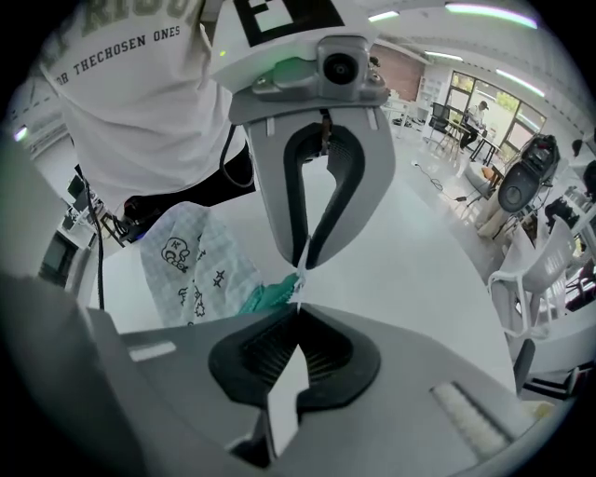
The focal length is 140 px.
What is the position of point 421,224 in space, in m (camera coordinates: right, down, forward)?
(0.179, -0.015, 0.170)

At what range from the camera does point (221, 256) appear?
0.13 metres

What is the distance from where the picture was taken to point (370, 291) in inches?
5.09

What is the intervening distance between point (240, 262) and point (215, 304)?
4.6 cm

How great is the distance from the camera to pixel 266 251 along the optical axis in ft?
0.51

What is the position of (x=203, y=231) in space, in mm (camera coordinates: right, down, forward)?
(-114, -3, 143)

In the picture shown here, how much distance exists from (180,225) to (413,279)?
274 millimetres

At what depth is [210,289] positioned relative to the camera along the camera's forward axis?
0.376 feet

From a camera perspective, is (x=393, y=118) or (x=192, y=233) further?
(x=393, y=118)

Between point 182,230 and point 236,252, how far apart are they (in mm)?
74

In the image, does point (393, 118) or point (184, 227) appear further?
point (393, 118)

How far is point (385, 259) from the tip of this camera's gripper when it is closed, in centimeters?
11.5

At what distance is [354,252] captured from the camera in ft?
0.51

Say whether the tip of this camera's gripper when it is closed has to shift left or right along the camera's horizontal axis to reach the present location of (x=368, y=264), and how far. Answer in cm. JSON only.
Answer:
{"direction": "right", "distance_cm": 8.2}

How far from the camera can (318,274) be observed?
144mm

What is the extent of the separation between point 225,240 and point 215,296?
0.06 m

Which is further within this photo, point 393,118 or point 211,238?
point 393,118

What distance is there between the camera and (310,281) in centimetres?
14.0

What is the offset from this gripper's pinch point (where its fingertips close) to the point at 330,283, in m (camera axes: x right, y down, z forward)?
(0.037, -0.002, 0.031)

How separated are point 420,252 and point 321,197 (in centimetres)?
15.8

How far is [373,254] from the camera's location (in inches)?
5.95

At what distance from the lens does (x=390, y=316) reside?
4.43 inches

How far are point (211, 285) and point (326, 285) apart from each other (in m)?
0.11

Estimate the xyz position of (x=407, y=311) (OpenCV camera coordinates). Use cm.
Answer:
(10.9, 7.9, 11.2)
